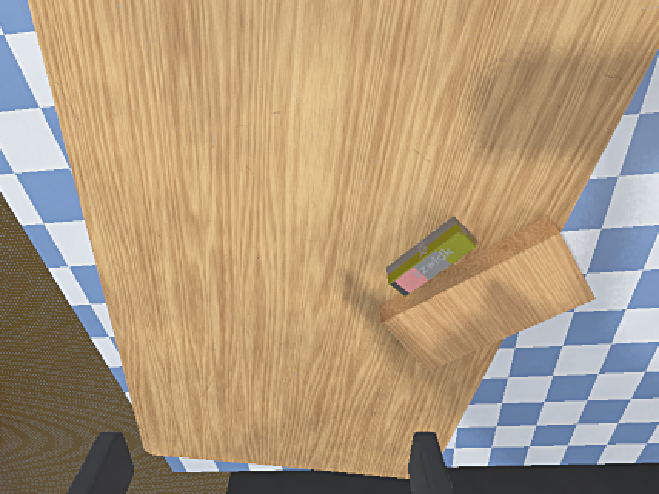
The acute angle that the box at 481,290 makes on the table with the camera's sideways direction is 38 deg.
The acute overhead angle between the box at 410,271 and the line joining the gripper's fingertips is 48 deg.
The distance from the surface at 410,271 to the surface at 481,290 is 4.9 cm.
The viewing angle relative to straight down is 34 deg.
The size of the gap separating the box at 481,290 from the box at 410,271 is 1.0 cm.
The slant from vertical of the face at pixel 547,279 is 90 deg.
